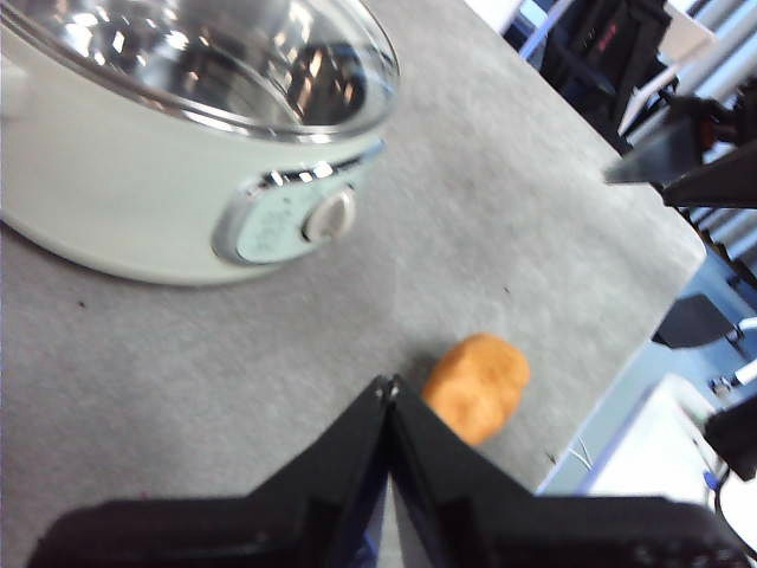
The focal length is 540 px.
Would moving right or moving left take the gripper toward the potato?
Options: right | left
right
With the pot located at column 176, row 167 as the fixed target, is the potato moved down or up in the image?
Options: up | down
up
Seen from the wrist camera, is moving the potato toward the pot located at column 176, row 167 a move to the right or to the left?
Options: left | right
left
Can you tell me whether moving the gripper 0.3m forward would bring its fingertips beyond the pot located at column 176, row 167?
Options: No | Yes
Yes
